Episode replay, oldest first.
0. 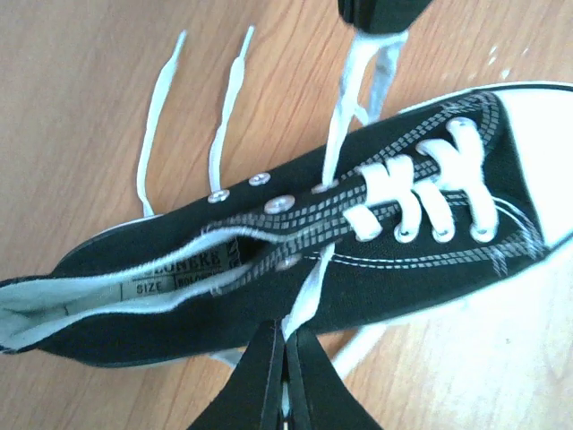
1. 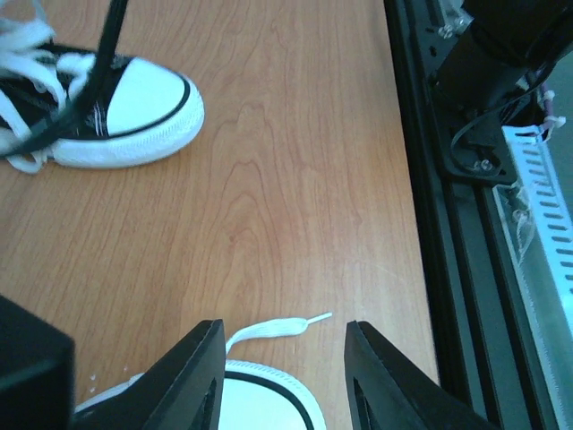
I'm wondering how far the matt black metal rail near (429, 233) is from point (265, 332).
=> around 153 mm
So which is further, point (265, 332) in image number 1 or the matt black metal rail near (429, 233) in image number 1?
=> the matt black metal rail near (429, 233) in image number 1
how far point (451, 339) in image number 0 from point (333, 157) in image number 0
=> around 119 mm
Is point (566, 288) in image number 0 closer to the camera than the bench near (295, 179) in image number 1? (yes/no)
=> yes
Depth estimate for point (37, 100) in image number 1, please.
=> around 231 mm
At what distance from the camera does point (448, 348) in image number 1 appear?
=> around 238 mm
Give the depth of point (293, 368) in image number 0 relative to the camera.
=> around 67 mm
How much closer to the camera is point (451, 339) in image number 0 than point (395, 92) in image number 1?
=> 169 mm
